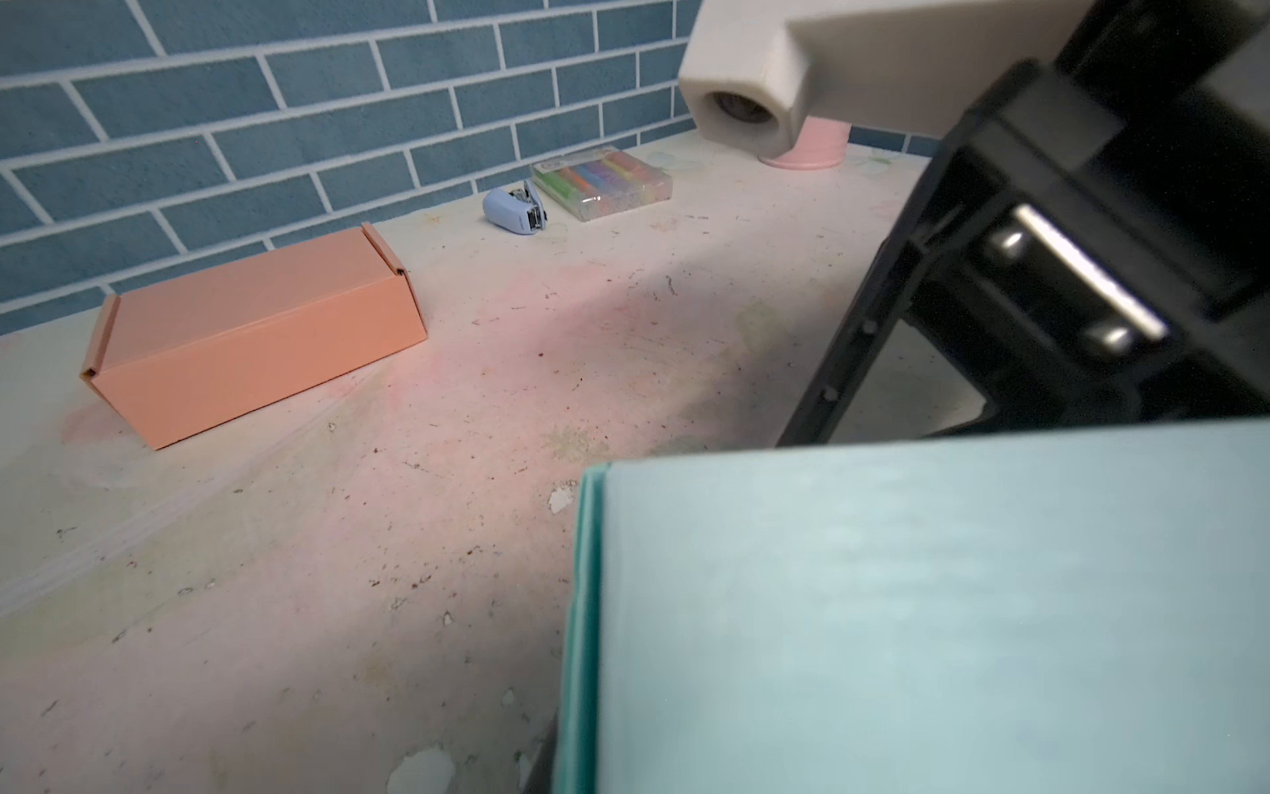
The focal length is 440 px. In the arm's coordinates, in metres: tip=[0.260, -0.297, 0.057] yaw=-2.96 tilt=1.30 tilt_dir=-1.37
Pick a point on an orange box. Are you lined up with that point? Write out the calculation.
Orange box: pixel (213, 343)
Going straight down, the gripper lands at: (621, 764)
Offset right in the picture: about -0.208 m
Offset up in the picture: about 0.165 m
Picture right, in the arm's axes = (cos(yaw), sin(yaw)) = (cos(-2.96), sin(-2.96)) = (-0.984, -0.181)
Picture up, in the arm's axes = (-sin(yaw), cos(yaw)) = (0.181, -0.984)
Move = offset right * picture right + offset up * picture up = -0.208 * (-0.984, -0.181) + 0.165 * (0.181, -0.984) = (0.235, -0.125) m
Goal = tip + move = (0.260, -0.297) + (0.235, -0.125) = (0.495, -0.422) m
Distance to move = sqrt(0.235^2 + (-0.125)^2) = 0.266 m
Lined up (within 0.02 m)? 0.266 >= 0.02, so no
